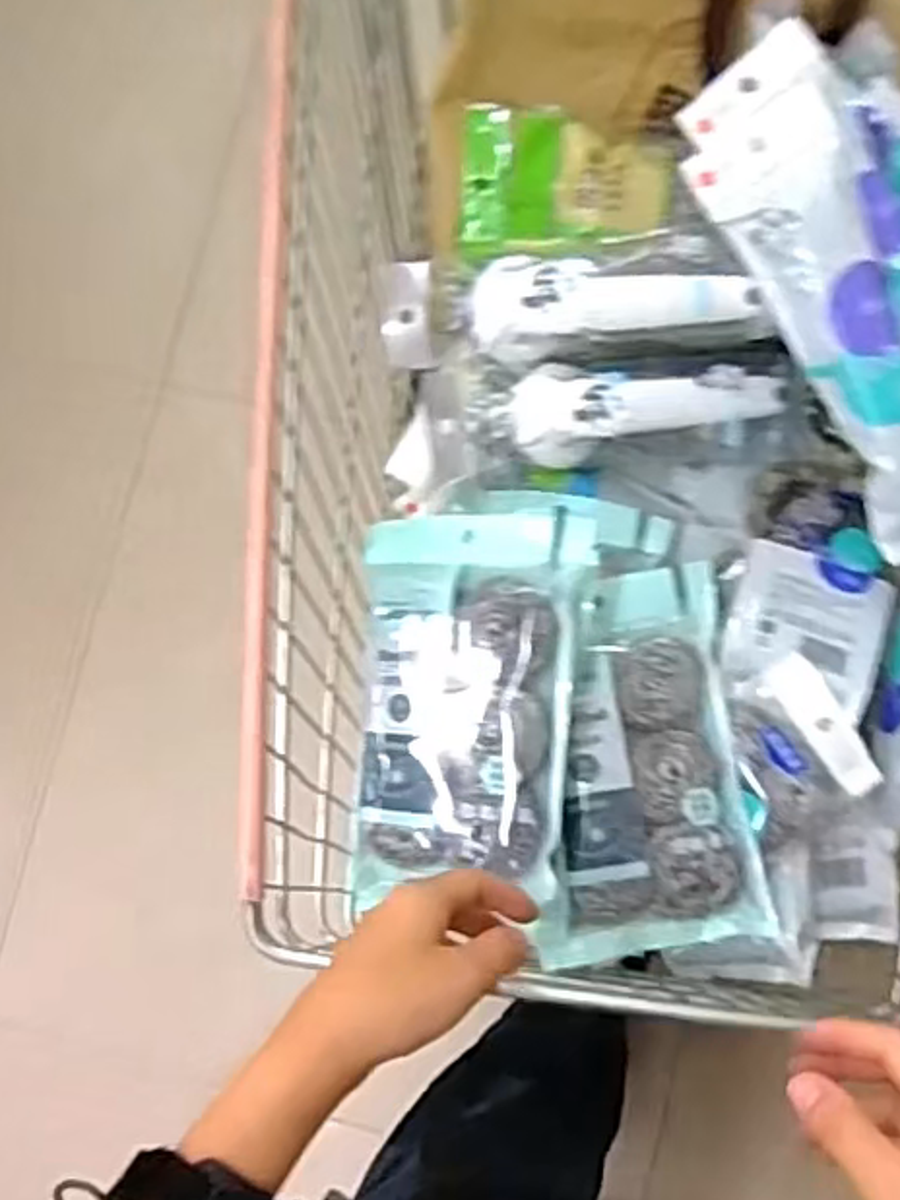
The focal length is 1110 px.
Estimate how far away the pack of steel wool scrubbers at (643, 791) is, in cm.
72.0
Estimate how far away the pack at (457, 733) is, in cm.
70.0
